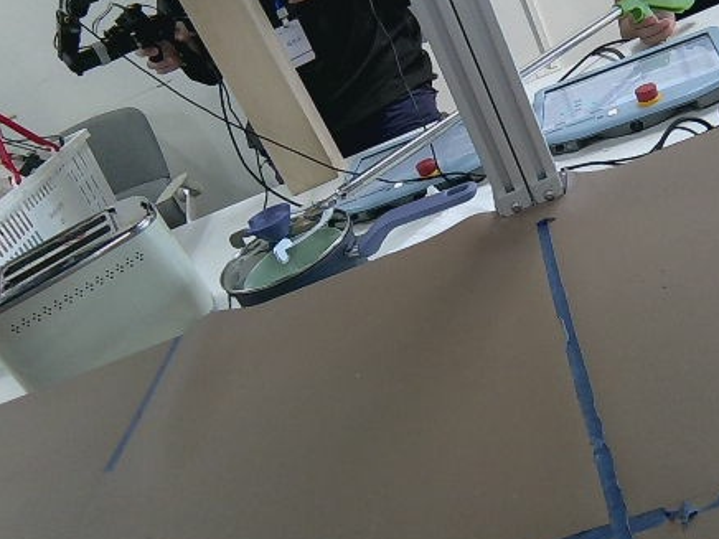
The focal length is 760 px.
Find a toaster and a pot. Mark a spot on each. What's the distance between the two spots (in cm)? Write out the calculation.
Toaster: at (112, 287), depth ≈ 92.2 cm
Pot: at (328, 249), depth ≈ 86.9 cm
Gap in the image plane ≈ 27.5 cm
Depth gap = 92.2 - 86.9 = 5.3 cm
Straight-line distance = √(gap in the image plane² + depth gap²) = √(27.5² + 5.3²) = 28.0 cm
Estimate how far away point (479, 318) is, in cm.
60.4
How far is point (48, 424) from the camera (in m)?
0.751
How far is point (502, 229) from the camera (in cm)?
71.3
